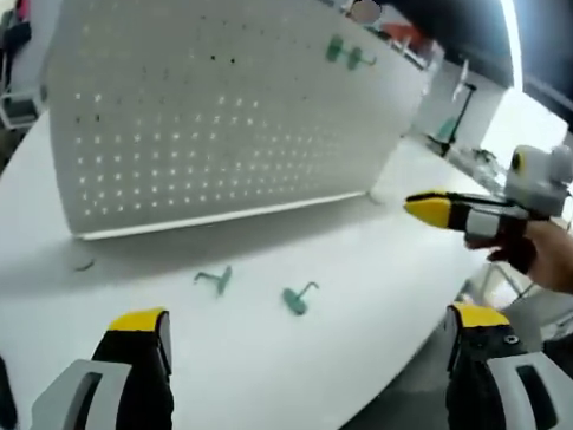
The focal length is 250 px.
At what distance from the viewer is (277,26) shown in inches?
9.82

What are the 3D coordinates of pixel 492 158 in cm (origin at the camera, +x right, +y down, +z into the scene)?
(324.2, -82.0, 292.0)

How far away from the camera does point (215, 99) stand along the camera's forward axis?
11.03 inches

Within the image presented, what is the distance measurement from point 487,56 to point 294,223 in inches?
198.86

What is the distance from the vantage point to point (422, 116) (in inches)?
161.96

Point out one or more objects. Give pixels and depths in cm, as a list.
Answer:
- white perforated mounting plate (220, 105): 28.9 cm
- white table (397, 282): 42.4 cm

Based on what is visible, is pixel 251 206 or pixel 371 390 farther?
pixel 251 206

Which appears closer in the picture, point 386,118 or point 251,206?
point 251,206

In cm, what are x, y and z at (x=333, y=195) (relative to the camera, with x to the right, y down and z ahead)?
(11.3, -4.6, 59.2)

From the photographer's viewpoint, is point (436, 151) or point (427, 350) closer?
point (427, 350)

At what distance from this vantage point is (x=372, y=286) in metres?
0.40

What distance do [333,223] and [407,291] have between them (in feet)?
0.68

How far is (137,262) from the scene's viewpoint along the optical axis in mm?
299

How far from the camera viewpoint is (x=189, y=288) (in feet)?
0.99

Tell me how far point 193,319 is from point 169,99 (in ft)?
0.84

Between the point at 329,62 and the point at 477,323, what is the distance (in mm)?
379

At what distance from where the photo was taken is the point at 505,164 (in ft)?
11.24

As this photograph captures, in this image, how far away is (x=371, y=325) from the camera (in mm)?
335
